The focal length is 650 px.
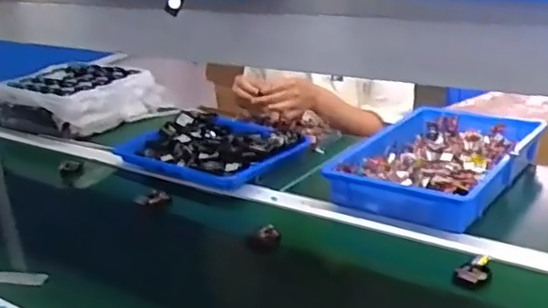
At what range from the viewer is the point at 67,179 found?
4.240ft

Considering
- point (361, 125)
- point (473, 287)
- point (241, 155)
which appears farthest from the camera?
point (361, 125)

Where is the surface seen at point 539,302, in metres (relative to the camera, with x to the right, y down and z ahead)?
(0.306, 0.171, 0.748)

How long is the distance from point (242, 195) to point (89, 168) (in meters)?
0.439

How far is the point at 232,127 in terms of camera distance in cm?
133.2

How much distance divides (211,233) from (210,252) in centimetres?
6.7

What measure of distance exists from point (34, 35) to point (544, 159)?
1.996 m

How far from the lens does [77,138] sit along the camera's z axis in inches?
56.48

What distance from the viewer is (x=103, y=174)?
4.666ft

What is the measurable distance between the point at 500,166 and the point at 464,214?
11.6 cm

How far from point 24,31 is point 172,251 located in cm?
109.9

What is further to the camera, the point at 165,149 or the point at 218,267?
the point at 218,267

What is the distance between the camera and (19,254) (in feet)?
4.924

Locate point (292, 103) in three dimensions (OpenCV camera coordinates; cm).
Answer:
(3.6, -9.8, 126.7)

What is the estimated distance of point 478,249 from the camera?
85.5cm

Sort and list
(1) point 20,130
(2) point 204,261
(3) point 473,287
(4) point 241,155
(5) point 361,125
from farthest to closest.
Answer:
(2) point 204,261 → (1) point 20,130 → (5) point 361,125 → (4) point 241,155 → (3) point 473,287

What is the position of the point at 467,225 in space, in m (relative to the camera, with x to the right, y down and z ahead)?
(0.271, 0.100, 0.913)

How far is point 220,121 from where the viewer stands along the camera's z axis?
52.41 inches

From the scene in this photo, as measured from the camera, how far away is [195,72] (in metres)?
2.464

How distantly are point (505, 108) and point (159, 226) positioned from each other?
151.8 cm

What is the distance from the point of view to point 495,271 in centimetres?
80.5

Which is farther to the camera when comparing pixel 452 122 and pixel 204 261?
pixel 204 261

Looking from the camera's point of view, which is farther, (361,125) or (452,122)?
(361,125)
